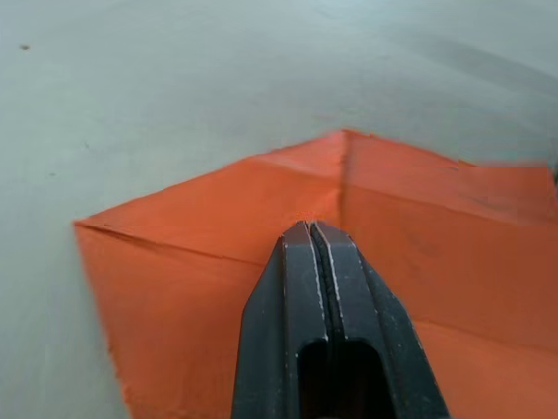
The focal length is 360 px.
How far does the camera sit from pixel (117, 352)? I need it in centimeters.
8.1 centimeters
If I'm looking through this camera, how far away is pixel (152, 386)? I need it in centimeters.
7.6 centimeters
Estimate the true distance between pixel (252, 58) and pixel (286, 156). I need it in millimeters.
72 millimeters
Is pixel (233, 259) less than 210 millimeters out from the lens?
Yes
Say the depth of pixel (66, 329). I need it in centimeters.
8.6 centimeters
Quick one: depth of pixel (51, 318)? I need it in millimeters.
88 millimeters
